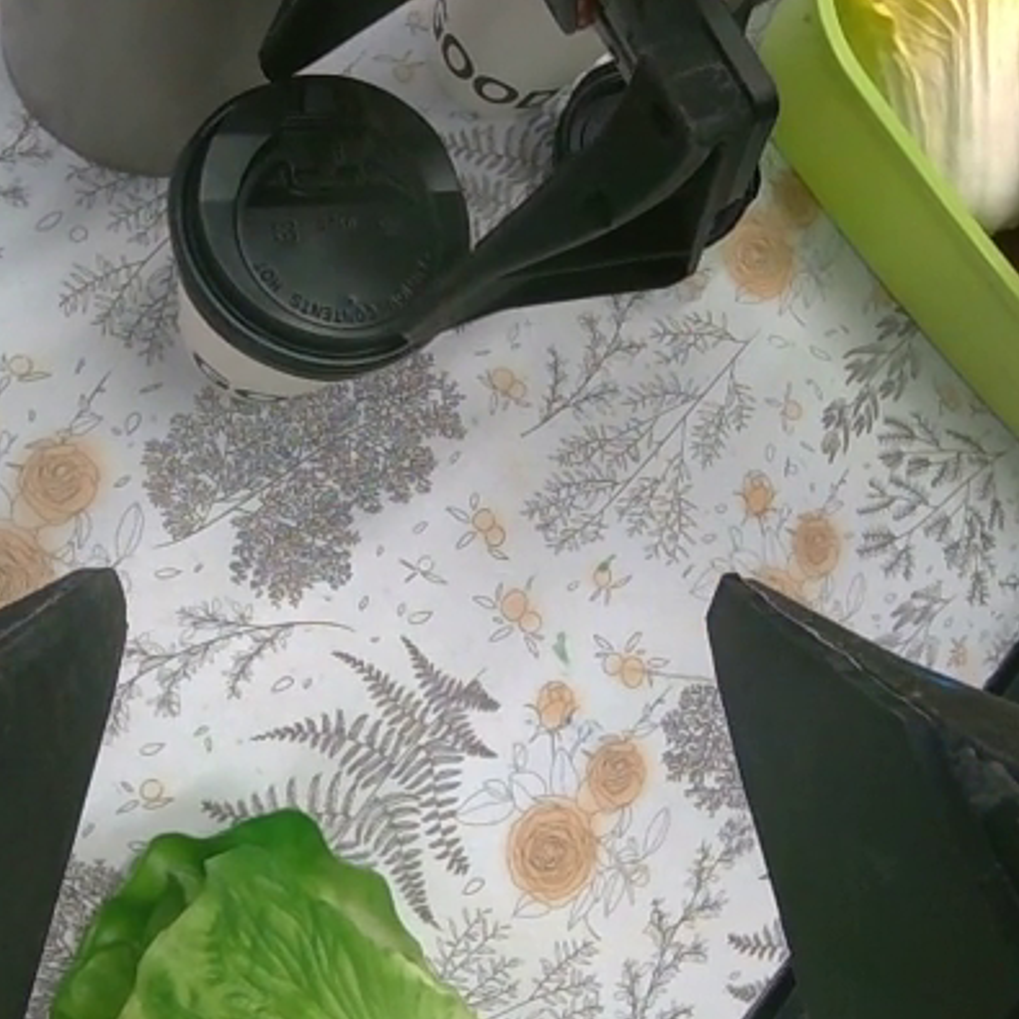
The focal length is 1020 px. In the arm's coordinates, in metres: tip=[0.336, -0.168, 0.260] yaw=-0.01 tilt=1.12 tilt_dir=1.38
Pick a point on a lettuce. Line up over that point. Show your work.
Lettuce: at (248, 958)
Where the gripper would land: (197, 654)
Gap right in the picture ≈ 0.008 m
Gap up in the picture ≈ -0.086 m
Picture right, in the arm's axes = (cos(yaw), sin(yaw)) = (cos(-0.01), sin(-0.01)) = (1.000, -0.010)
Picture up, in the arm's axes = (-sin(yaw), cos(yaw)) = (0.010, 1.000)
Move = gap right × picture right + gap up × picture up = 0.008 × (1.000, -0.010) + (-0.086) × (0.010, 1.000) = (0.007, -0.086) m
Target = tip + move = (0.336, -0.168) + (0.007, -0.086) = (0.343, -0.254) m
Length of the move = √(0.007² + (-0.086)²) = 0.086 m
Lined up already (within 0.02 m)? 0.086 ≥ 0.02, so no
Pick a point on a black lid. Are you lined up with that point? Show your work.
Black lid: at (318, 197)
Where the gripper would land: (197, 654)
Gap right in the picture ≈ 0.011 m
Gap up in the picture ≈ 0.123 m
Picture right, in the arm's axes = (cos(yaw), sin(yaw)) = (cos(-0.01), sin(-0.01)) = (1.000, -0.010)
Picture up, in the arm's axes = (-sin(yaw), cos(yaw)) = (0.010, 1.000)
Move = gap right × picture right + gap up × picture up = 0.011 × (1.000, -0.010) + 0.123 × (0.010, 1.000) = (0.012, 0.123) m
Target = tip + move = (0.336, -0.168) + (0.012, 0.123) = (0.348, -0.045) m
Length of the move = √(0.012² + 0.123²) = 0.124 m
Lined up (within 0.02 m)? 0.124 ≥ 0.02, so no
